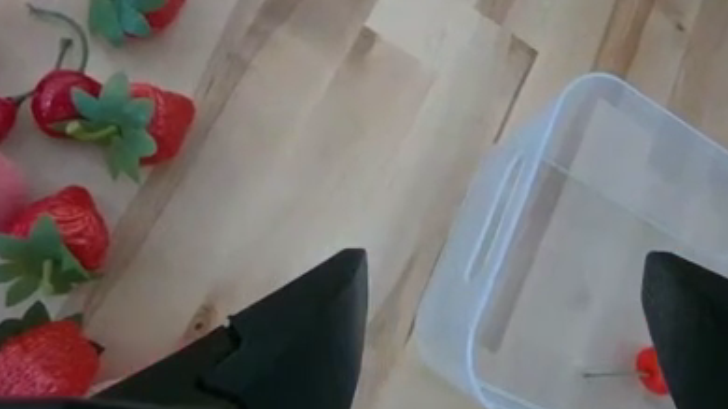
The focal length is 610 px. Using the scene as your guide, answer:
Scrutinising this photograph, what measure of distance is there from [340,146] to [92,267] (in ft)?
0.362

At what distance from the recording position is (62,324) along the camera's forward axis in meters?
0.233

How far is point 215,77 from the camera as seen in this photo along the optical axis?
0.273 m

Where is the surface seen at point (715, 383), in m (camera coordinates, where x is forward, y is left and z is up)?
(0.078, -0.048, -0.025)

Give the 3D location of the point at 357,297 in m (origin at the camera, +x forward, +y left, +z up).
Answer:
(0.096, 0.001, -0.014)

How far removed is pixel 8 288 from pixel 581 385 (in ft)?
0.820

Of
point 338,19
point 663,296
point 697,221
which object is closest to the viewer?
point 663,296

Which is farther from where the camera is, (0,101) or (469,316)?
(469,316)

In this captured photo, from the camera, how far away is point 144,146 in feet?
0.773

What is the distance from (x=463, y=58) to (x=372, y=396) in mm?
169

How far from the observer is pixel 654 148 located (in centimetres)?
32.9

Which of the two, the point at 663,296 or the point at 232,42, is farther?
the point at 232,42

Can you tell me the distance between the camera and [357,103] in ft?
0.943

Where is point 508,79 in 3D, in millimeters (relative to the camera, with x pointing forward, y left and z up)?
(310, -77, 66)

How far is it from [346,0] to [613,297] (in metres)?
0.206

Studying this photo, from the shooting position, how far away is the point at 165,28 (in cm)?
27.0

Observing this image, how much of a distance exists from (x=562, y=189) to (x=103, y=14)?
22.5cm

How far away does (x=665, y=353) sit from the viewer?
92 millimetres

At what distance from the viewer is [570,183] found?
0.311 meters

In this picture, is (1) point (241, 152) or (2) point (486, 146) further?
(2) point (486, 146)

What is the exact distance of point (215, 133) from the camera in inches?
10.63

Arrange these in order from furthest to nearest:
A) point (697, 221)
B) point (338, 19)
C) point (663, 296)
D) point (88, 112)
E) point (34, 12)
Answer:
point (697, 221)
point (338, 19)
point (34, 12)
point (88, 112)
point (663, 296)

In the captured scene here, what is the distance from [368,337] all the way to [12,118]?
164mm
